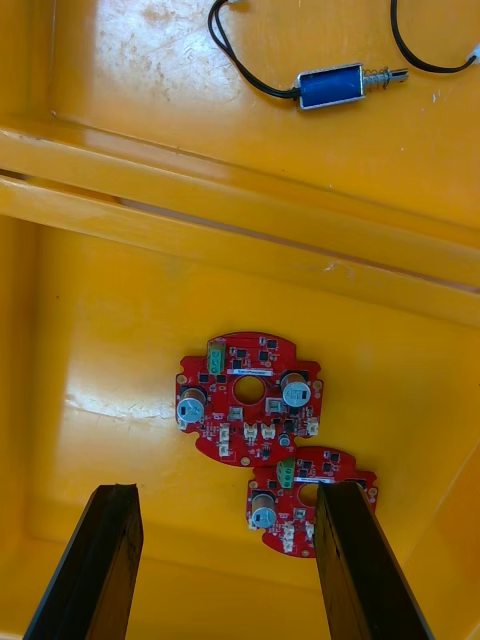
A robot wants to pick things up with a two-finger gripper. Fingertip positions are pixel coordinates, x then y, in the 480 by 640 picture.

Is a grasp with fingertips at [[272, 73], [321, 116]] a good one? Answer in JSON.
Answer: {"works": false, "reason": "finger_hits_object"}

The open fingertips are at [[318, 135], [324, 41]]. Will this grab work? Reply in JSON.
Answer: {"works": true}

